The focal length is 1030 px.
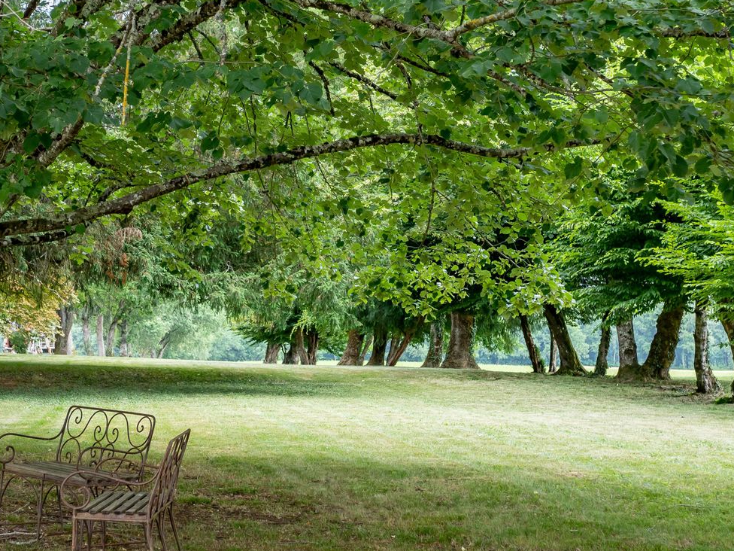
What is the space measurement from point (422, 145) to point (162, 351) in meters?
66.0

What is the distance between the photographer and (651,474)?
13048 millimetres

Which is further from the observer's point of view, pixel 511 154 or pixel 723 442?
pixel 723 442

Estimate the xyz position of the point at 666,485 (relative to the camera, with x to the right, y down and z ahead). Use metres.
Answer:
(3.41, 2.39, 12.21)

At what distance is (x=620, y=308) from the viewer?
27.6 m

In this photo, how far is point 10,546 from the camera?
7440 millimetres

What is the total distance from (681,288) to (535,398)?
4798 mm

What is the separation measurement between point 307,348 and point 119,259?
2535 centimetres

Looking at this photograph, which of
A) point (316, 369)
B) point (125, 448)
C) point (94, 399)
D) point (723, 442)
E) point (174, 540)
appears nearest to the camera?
point (174, 540)

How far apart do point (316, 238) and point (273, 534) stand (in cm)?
411

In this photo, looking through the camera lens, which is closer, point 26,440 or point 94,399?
point 26,440

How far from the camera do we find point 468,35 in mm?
6686

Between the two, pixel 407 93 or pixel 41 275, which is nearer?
pixel 407 93

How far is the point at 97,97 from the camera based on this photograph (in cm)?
589

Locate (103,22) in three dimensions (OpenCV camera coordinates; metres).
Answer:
(-2.18, -2.08, 8.24)

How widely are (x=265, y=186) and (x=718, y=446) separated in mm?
8837

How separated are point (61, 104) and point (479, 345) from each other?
38.4 metres

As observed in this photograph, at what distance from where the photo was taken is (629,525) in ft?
31.6

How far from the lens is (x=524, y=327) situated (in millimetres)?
38087

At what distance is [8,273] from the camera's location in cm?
2197

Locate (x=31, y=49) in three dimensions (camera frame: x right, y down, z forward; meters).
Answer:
(-2.05, -1.38, 6.05)

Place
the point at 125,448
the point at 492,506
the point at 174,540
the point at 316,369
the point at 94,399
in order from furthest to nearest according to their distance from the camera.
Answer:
the point at 316,369
the point at 94,399
the point at 125,448
the point at 492,506
the point at 174,540

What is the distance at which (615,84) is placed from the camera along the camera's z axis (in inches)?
242
